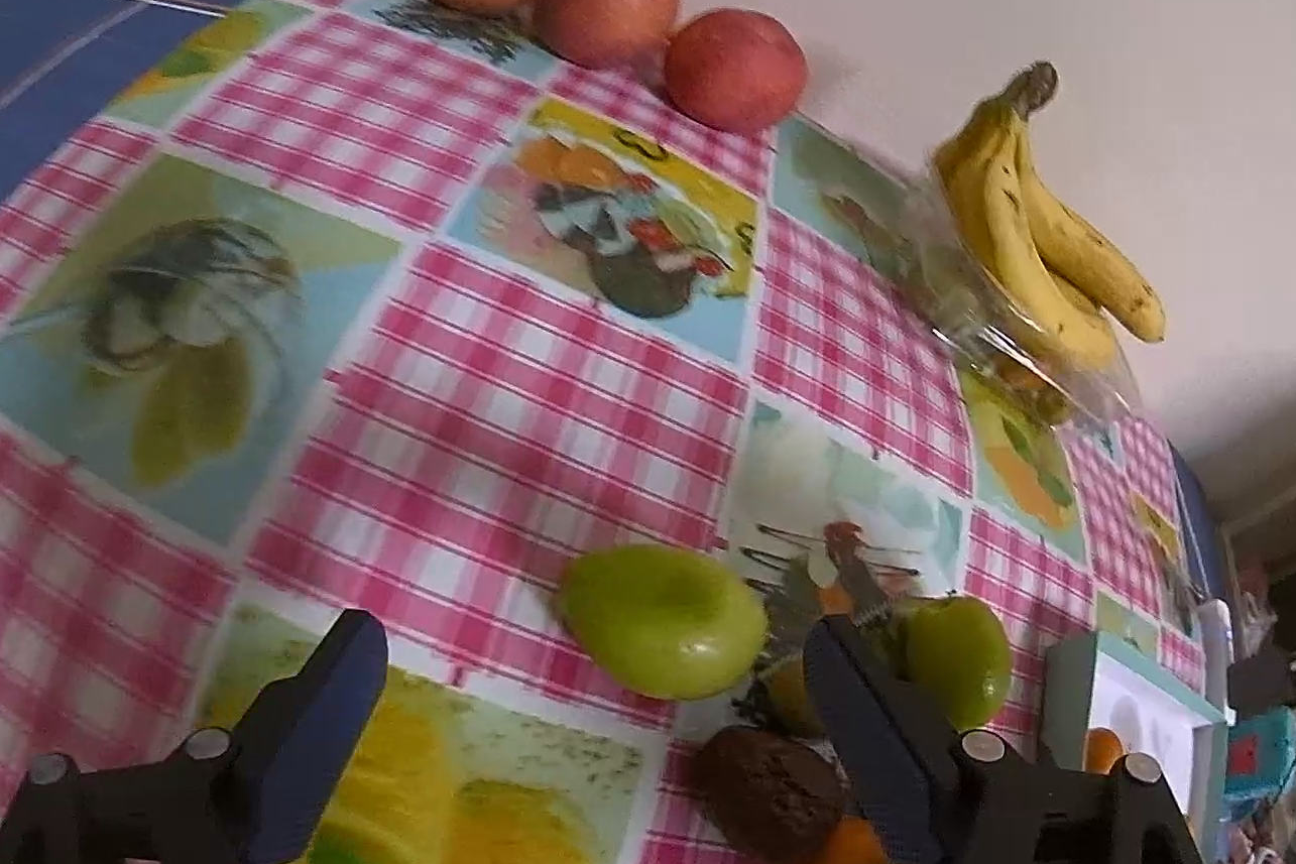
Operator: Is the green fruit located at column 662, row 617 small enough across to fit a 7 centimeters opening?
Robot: yep
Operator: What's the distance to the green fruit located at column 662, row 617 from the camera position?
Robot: approximately 13.9 centimeters
